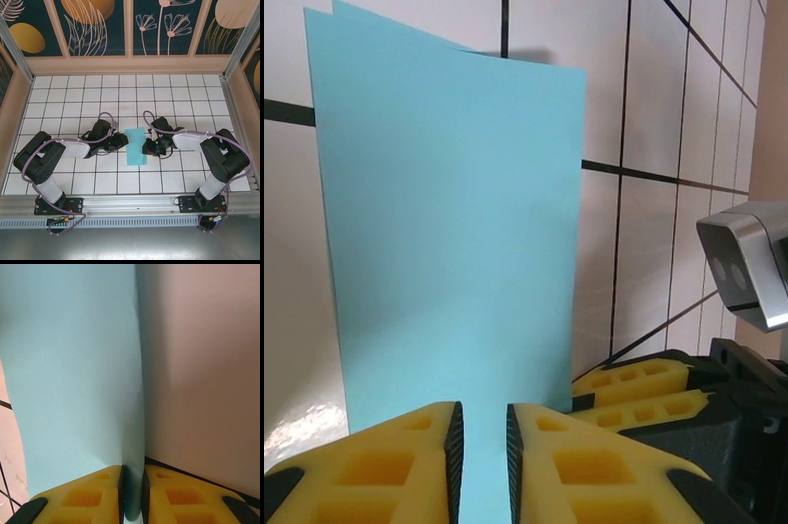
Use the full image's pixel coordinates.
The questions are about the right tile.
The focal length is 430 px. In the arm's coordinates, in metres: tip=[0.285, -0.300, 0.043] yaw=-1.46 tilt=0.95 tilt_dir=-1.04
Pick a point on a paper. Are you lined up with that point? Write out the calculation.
Paper: pixel (449, 242)
Spot straight below the gripper: (384, 383)
Offset right in the image ~ 0.025 m
Offset up in the image ~ 0.036 m
Image right, in the arm's axes = (cos(yaw), sin(yaw)) = (cos(-1.46), sin(-1.46)) = (0.111, -0.994)
Image up, in the arm's axes = (-sin(yaw), cos(yaw)) = (0.994, 0.111)
Move = offset right * image right + offset up * image up = 0.025 * (0.111, -0.994) + 0.036 * (0.994, 0.111) = (0.039, -0.021) m
Target = tip + move = (0.285, -0.300) + (0.039, -0.021) = (0.324, -0.321) m
Distance to move = sqrt(0.039**2 + (-0.021)**2) = 0.044 m
Lined up (within 0.02 m)? 0.044 >= 0.02, so no
